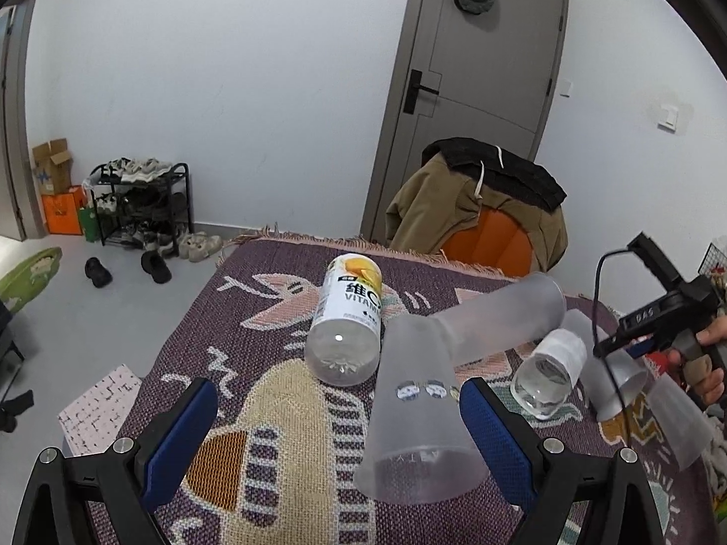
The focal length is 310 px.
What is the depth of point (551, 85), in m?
1.070
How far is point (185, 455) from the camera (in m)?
0.077
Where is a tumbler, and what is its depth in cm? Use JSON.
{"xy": [504, 318], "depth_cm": 29.1}
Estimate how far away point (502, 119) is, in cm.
126.5
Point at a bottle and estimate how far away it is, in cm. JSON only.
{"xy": [349, 320], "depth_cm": 24.6}
